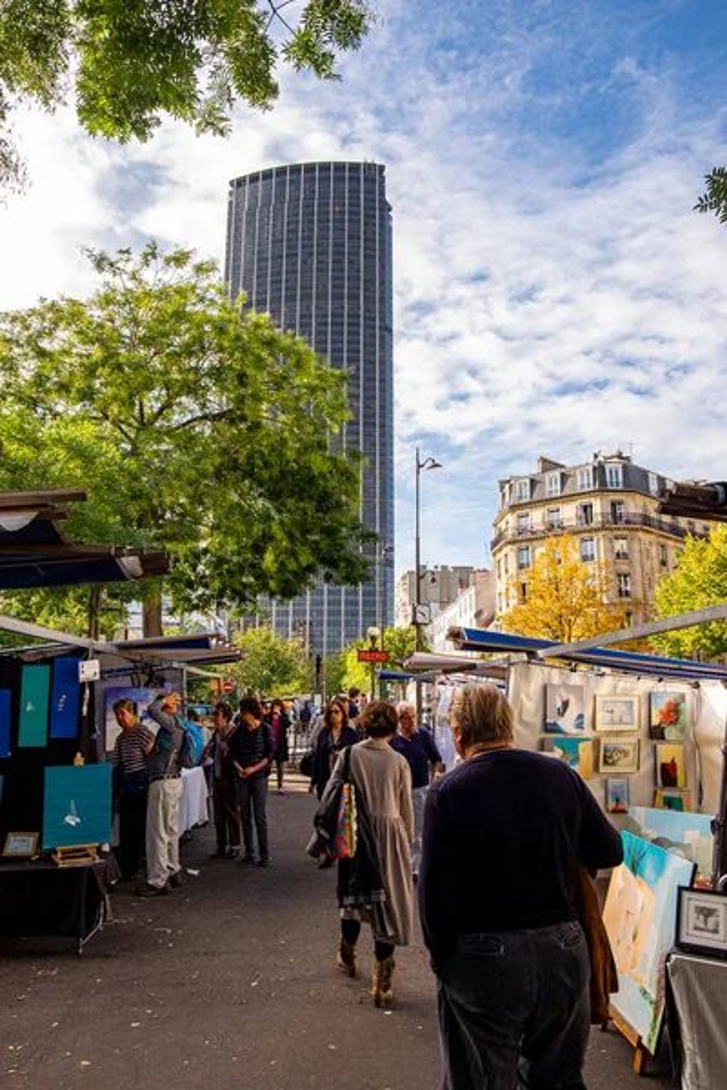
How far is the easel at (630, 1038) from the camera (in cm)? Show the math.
Edges: (610, 1008), (647, 1071)
True span ≈ 38.3 cm
Apparent span = sqrt((647 - 610)^2 + (1071 - 1008)^2) = 73 px
Focal length ≈ 780 px
Depth = focal length * true span / apparent span = 780 * 38.3 / 73 = 409.2 cm
